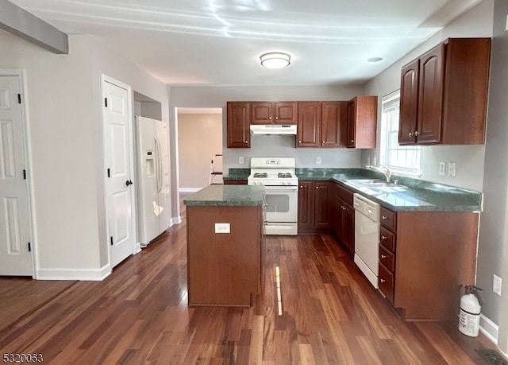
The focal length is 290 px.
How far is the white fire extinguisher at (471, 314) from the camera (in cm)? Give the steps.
Opposite edges: (472, 285), (467, 336)
Physical span ≈ 36.8 cm
Span in pixels = √((472 - 467)² + (336 - 285)²) = 51 px
Distance = focal length × physical span / span in pixels = 290 × 36.8 / 51 = 209.3 cm
